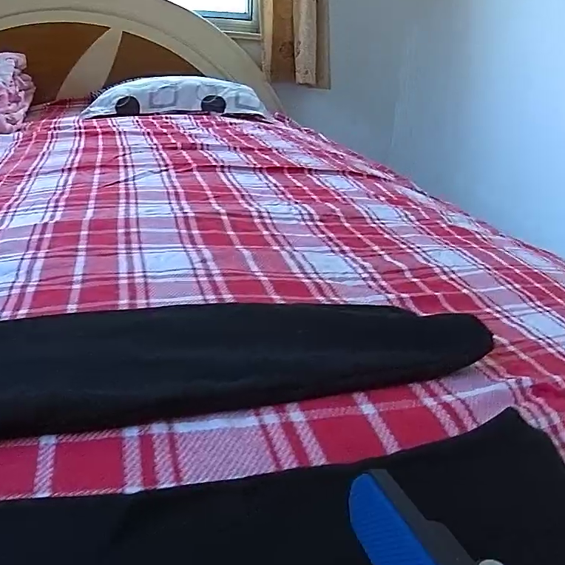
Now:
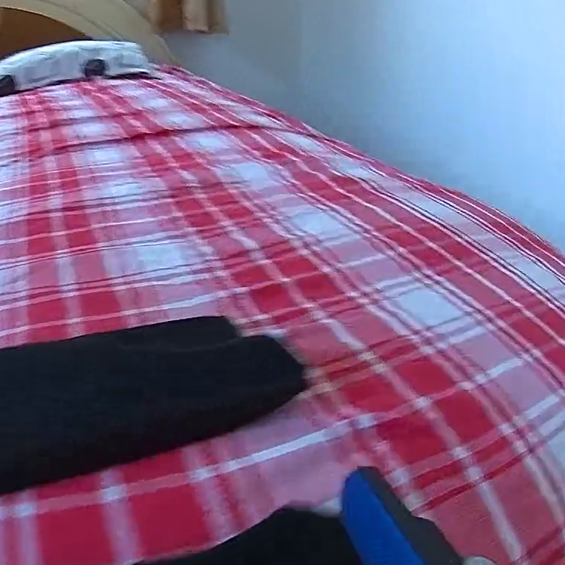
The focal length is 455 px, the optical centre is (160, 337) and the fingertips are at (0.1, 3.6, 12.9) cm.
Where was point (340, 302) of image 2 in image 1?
[481, 314]
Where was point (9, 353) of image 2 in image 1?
[225, 309]
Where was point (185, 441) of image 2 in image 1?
[374, 384]
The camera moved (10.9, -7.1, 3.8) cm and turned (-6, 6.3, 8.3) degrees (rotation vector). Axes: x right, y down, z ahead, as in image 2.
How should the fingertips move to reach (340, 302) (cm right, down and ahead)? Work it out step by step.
Match in image 1: (481, 314)
Lens distortion: too large to triangulate
Depth ~ 32.3 cm
Right of the camera ~ 13.6 cm
Down from the camera ~ -2.6 cm
Offset = (right, down, depth) - fingertips = (13.6, -2.6, 32.3) - (0.1, 3.6, 12.9) = (13.5, -6.2, 19.4) cm
Between the fingers? no
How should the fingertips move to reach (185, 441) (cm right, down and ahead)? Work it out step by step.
Match in image 1: (374, 384)
Lens distortion: too large to triangulate
Depth ~ 22.2 cm
Right of the camera = (x - centre x) * depth / focal length = (185 - 160) * 22.2 / 455 = 1.2 cm
Down from the camera = (y - centre y) * depth / focal length = (441 - 337) * 22.2 / 455 = 5.1 cm
Offset = (right, down, depth) - fingertips = (1.2, 5.1, 22.2) - (0.1, 3.6, 12.9) = (1.1, 1.5, 9.3) cm
Between the fingers? no
